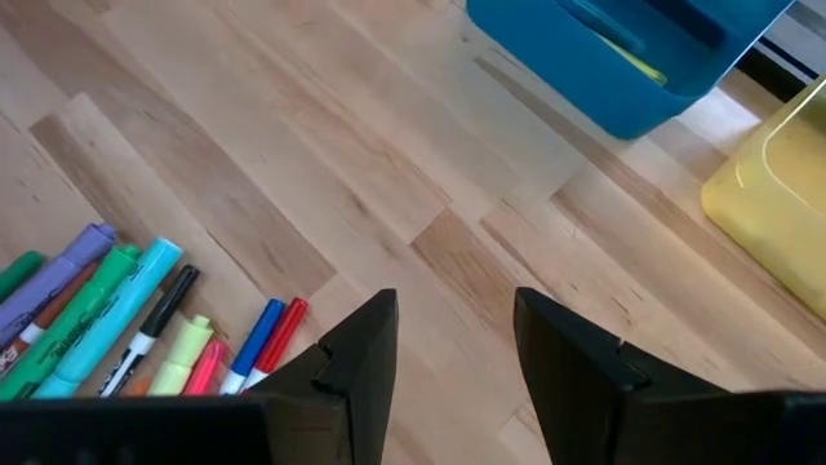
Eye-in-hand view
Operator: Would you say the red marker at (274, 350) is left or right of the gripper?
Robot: Left
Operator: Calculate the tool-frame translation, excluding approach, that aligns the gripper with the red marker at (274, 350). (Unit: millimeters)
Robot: Left: 98 mm / down: 100 mm
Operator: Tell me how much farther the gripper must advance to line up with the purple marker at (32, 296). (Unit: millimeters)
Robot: 128 mm
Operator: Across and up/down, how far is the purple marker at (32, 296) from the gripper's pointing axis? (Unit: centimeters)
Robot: Left: 24.7 cm / down: 7.0 cm
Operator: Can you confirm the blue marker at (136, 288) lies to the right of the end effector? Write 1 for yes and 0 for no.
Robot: 0
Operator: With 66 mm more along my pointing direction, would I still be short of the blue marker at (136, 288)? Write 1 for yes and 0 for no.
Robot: 1
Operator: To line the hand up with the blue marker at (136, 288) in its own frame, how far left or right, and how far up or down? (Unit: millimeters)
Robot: Left: 184 mm / down: 66 mm
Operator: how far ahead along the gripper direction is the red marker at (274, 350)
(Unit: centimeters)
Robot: 11.6 cm
